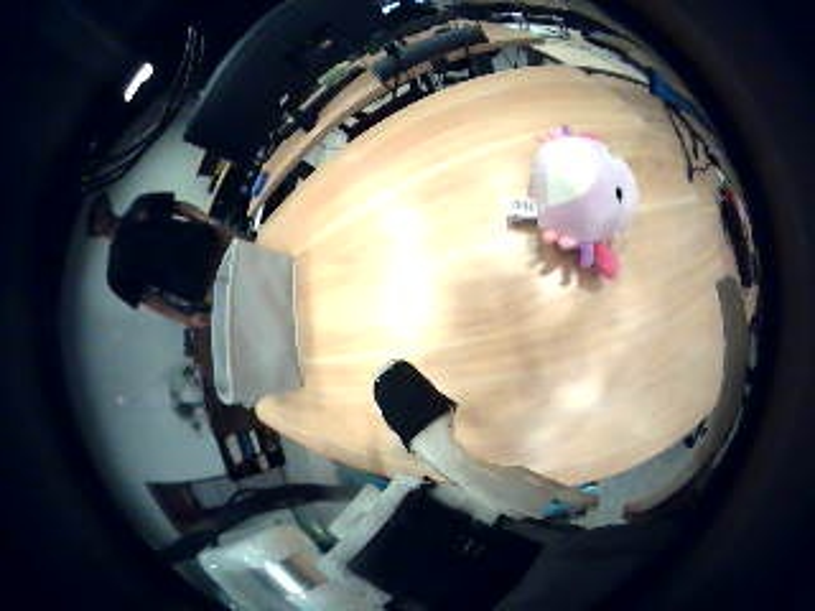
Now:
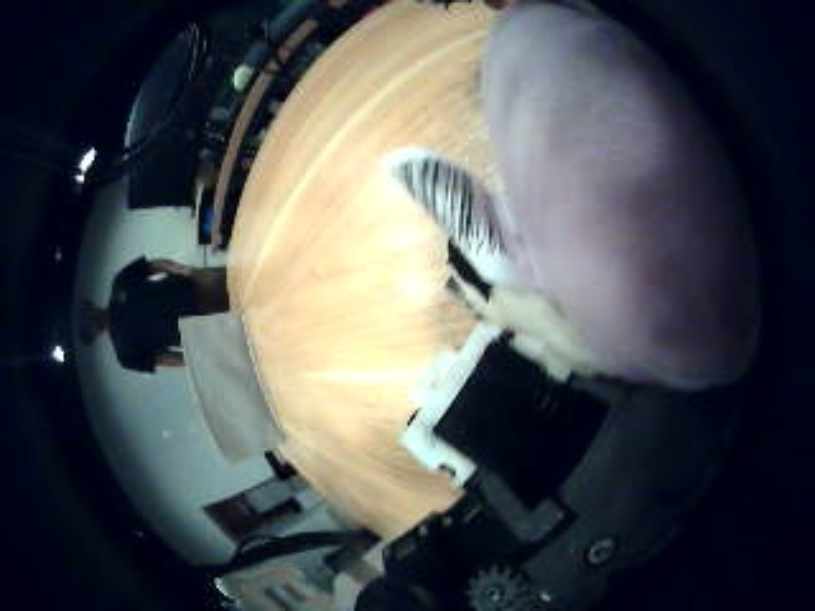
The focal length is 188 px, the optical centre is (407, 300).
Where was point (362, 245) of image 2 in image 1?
[484, 196]
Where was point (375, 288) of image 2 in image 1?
[489, 210]
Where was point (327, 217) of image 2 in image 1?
[460, 184]
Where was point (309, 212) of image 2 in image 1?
[443, 181]
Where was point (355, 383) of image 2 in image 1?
[467, 255]
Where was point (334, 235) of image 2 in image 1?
[465, 191]
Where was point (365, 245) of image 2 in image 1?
[485, 196]
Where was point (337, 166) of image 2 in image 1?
[467, 167]
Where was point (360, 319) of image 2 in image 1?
[478, 222]
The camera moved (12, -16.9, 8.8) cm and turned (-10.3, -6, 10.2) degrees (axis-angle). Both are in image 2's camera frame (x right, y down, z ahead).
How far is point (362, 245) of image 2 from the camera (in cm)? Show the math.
In image 1: (484, 196)
Lens distortion: too large to triangulate
Depth ~ 9.8 cm
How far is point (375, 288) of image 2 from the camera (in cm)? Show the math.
In image 1: (489, 210)
Lens distortion: too large to triangulate
Depth ~ 9.7 cm
